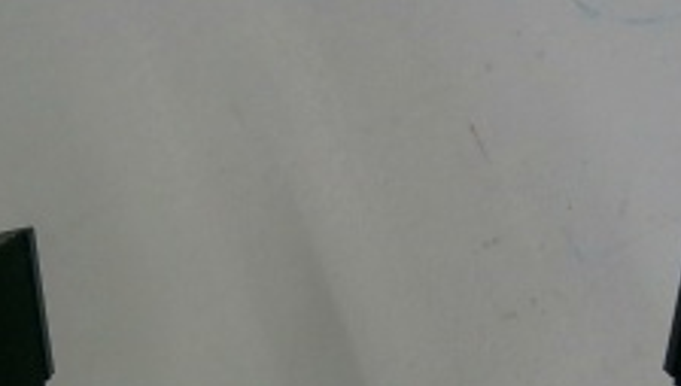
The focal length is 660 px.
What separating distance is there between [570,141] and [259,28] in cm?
13.0

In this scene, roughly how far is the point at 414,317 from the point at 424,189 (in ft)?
0.16

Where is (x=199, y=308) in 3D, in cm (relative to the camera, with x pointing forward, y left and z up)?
(23.9, 5.2, -4.3)

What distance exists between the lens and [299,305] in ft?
0.80

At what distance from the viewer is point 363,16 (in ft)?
0.89

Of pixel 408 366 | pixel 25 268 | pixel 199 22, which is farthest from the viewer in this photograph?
pixel 199 22

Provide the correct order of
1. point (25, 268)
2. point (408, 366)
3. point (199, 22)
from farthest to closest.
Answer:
1. point (199, 22)
2. point (408, 366)
3. point (25, 268)

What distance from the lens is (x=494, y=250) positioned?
25.2cm

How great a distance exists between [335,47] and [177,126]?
0.07 m

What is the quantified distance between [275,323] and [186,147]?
0.249 feet

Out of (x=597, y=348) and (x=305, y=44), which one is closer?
(x=597, y=348)

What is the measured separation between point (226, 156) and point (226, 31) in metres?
0.05

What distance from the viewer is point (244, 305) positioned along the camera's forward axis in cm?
24.1

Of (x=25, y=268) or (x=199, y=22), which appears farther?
(x=199, y=22)

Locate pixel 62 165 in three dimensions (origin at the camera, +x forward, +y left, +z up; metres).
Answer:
(0.248, 0.108, 0.011)

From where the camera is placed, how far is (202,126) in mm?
256

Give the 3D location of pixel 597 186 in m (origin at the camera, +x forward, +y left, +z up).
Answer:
(0.261, -0.097, 0.002)

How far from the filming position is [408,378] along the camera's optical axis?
9.41 inches

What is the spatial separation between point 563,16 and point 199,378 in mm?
202

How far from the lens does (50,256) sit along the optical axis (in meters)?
0.24

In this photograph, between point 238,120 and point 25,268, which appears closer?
point 25,268

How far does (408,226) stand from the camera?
252mm

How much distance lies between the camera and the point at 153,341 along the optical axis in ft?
0.77
